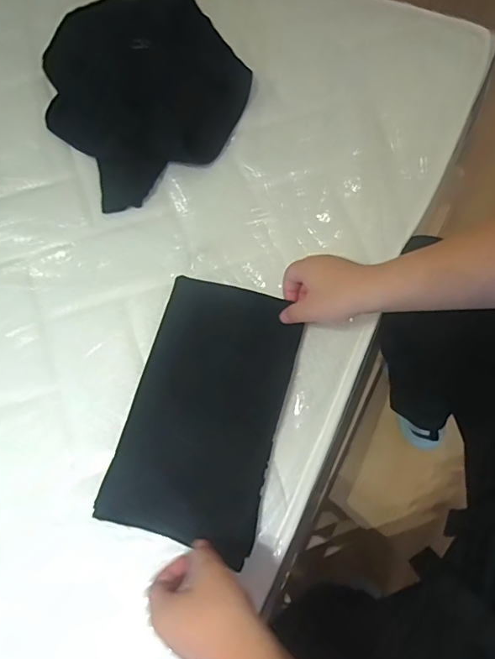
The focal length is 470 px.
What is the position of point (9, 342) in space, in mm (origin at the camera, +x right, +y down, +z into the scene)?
(-295, 17, 593)

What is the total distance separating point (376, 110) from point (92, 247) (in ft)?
1.471

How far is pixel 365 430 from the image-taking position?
0.994 m

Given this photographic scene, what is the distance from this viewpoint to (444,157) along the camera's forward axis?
682 millimetres

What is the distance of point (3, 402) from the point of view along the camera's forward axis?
574mm

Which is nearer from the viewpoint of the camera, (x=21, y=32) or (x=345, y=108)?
(x=345, y=108)

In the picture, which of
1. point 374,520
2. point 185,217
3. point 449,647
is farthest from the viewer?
point 374,520

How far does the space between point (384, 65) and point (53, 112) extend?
494 mm

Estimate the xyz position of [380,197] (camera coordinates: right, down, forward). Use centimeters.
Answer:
(18.1, -18.0, 63.0)

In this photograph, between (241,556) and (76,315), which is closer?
(241,556)

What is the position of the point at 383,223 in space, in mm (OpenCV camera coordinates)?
(183, -142, 621)

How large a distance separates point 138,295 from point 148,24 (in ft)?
1.320

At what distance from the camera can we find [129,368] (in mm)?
582

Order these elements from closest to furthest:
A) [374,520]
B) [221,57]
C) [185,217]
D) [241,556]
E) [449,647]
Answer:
[449,647]
[241,556]
[185,217]
[221,57]
[374,520]

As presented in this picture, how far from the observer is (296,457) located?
0.552m

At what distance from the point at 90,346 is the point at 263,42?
0.512 m

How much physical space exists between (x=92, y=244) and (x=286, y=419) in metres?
0.342

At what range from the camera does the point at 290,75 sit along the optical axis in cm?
68.1

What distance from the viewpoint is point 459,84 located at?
2.328ft

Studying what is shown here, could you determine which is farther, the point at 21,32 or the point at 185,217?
the point at 21,32

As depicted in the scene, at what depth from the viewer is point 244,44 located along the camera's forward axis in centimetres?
70.3

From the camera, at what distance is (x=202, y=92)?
0.667 m

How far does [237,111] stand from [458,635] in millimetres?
673
